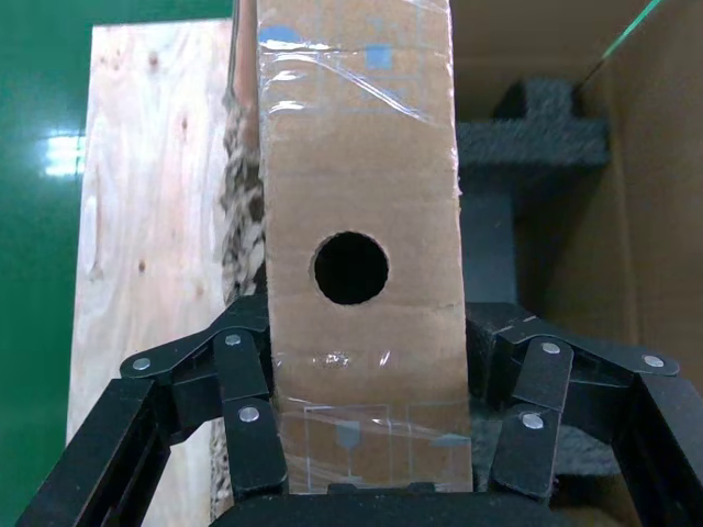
How far into the scene is the spot at (578, 186), counting from the camera? A rough figure will do. Reply in plain English.
=> 421 mm.
How far does the box at (356, 143) lie from the point of view of this shot? A rough figure will do. Reply in plain English.
=> Roughly 128 mm from the viewpoint.
In three-dimensional space, how far apart are the box at (356, 143) and the spot at (41, 212)? A rough figure will do. Reply in plain English.
=> I get 516 mm.
Is the spot at (41, 212) further away from the camera than the spot at (575, 316)? (yes/no)
=> Yes.
